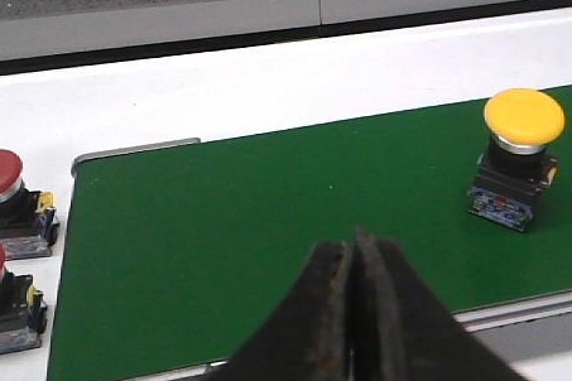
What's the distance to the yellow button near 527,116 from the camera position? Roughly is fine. 30 cm
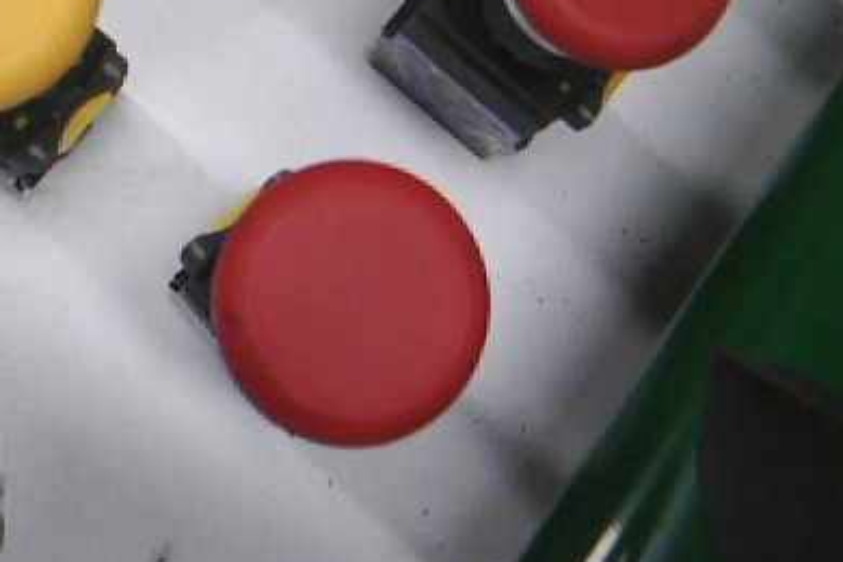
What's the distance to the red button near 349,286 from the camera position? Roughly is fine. 14 cm
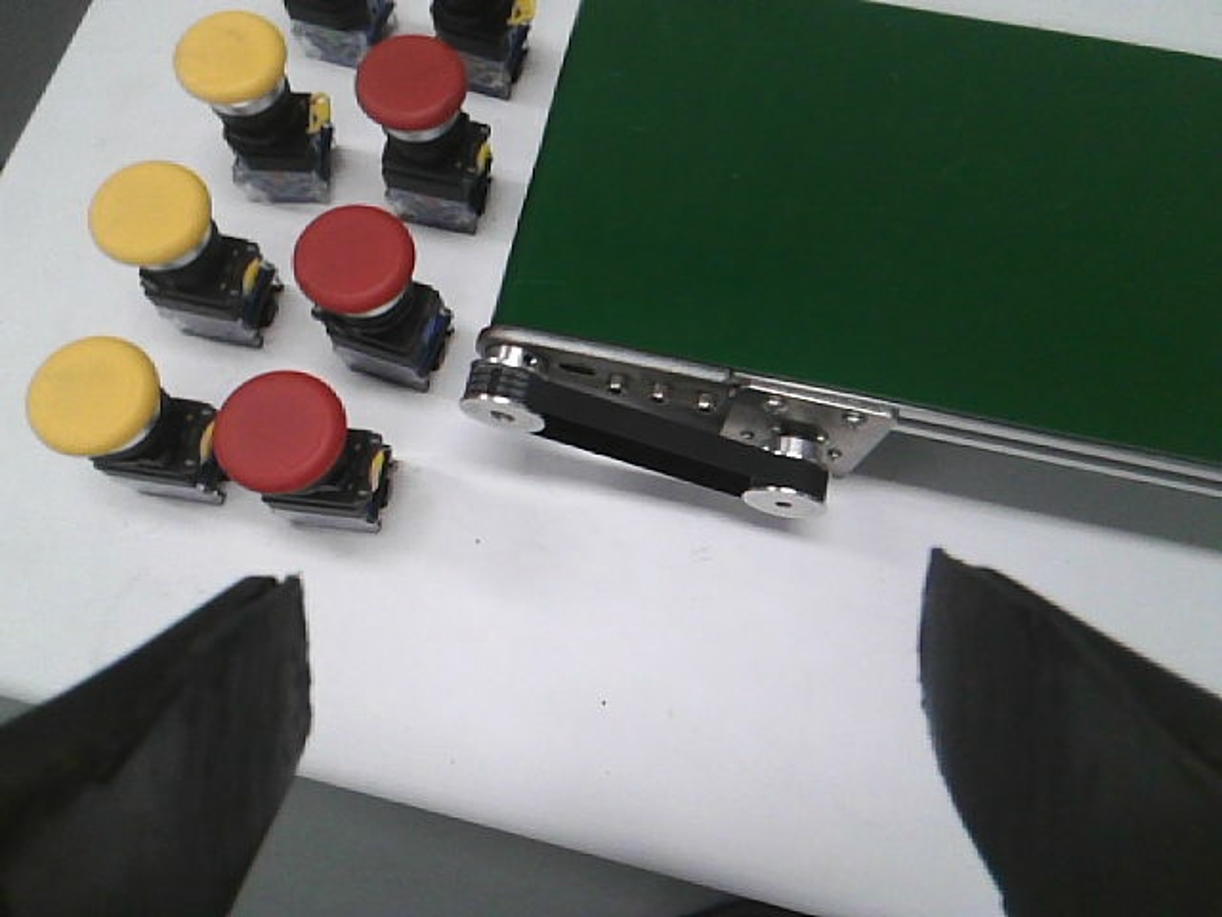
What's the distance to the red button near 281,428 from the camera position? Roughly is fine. 28 cm
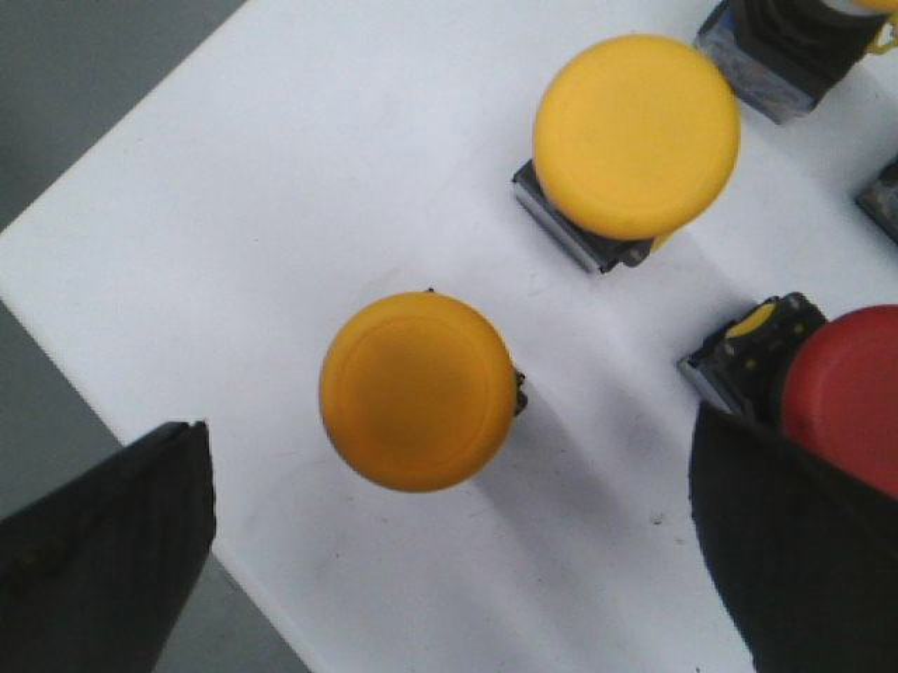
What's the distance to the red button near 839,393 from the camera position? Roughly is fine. 12 cm
